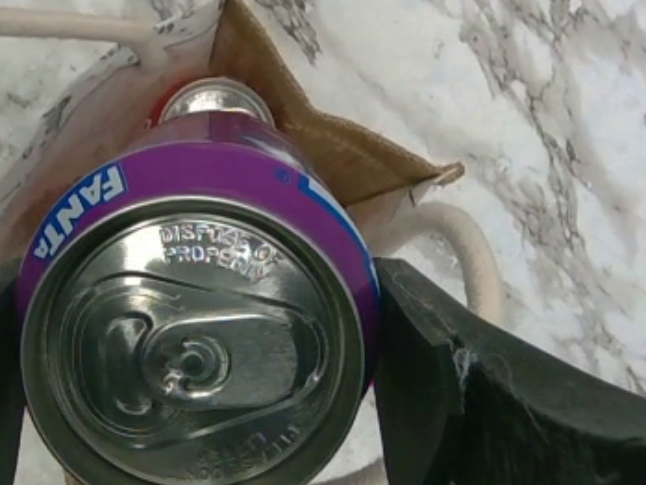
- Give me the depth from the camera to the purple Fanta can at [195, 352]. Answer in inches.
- 4.5 inches.
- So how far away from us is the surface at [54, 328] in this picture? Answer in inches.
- 4.4 inches.
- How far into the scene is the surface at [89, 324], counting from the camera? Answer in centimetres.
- 11.1 centimetres.
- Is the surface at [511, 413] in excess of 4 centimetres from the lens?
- Yes.
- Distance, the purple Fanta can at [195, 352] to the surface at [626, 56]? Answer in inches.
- 18.6 inches.
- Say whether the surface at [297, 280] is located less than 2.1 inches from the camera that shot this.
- No.
